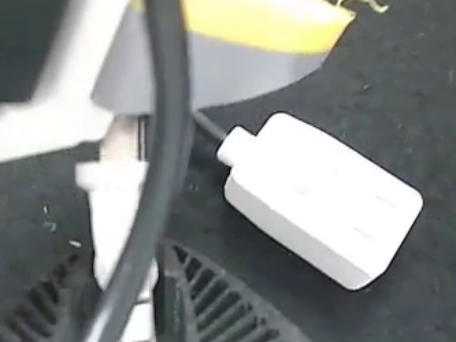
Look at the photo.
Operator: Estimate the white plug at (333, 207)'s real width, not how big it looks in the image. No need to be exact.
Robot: 3 cm
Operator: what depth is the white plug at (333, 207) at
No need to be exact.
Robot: 16 cm
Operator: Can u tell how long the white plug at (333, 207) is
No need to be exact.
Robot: 5 cm
